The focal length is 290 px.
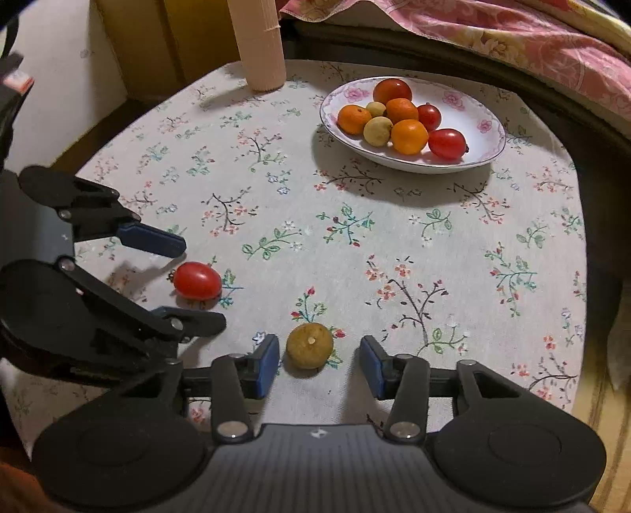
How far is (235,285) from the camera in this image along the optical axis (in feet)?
0.636

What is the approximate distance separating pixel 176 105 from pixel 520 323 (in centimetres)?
49.1

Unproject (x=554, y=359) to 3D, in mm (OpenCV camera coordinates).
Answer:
(154, 56, 140)

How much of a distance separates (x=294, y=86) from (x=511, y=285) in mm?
361

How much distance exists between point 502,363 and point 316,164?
0.215 metres

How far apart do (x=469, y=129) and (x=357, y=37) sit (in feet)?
0.690

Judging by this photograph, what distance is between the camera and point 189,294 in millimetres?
175

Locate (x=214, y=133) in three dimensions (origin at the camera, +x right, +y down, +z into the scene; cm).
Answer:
(-12.0, -16.2, 29.6)

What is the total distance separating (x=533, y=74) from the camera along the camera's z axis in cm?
21.0

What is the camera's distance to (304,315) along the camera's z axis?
178 mm

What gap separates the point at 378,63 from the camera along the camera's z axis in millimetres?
304

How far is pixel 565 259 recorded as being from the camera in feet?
0.573

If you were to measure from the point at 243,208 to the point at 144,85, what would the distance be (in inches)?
34.69

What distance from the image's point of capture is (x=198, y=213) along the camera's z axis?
233 mm

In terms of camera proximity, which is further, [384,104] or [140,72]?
[140,72]

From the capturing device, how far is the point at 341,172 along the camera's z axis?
9.49 inches

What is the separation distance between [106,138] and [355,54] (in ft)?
3.264

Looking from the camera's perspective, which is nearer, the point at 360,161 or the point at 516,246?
the point at 516,246

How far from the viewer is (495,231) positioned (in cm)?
19.5

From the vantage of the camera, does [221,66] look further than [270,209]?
Yes

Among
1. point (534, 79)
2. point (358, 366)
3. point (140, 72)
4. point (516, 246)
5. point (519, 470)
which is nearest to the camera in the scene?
point (519, 470)

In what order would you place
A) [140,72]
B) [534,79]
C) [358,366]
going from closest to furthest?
1. [358,366]
2. [534,79]
3. [140,72]

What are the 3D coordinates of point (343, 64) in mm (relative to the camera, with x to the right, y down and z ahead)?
(34, -286, 328)
